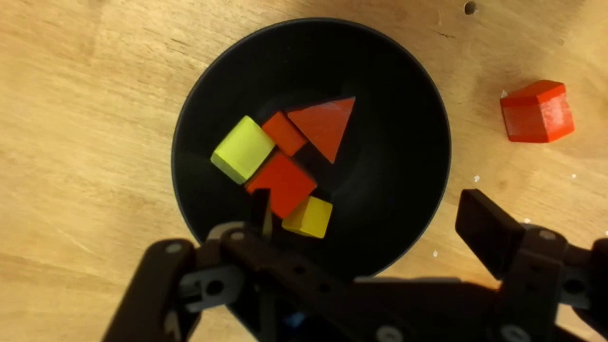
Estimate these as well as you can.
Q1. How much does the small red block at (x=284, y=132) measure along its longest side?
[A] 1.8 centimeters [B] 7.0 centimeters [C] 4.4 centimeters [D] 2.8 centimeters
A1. [D] 2.8 centimeters

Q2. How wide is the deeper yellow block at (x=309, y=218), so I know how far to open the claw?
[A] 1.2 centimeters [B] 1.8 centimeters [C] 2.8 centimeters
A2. [C] 2.8 centimeters

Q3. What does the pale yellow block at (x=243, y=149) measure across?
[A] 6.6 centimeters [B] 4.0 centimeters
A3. [B] 4.0 centimeters

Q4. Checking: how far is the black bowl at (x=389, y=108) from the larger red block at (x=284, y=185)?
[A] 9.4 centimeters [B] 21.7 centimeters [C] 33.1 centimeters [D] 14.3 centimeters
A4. [A] 9.4 centimeters

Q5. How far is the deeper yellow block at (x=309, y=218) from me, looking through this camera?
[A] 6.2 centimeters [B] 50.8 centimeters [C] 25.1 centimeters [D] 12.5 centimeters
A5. [C] 25.1 centimeters

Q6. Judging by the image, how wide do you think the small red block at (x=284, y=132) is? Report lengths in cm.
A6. 1.7 centimeters

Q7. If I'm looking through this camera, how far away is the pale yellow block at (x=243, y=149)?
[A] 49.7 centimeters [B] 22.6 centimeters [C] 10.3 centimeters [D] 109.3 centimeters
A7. [B] 22.6 centimeters

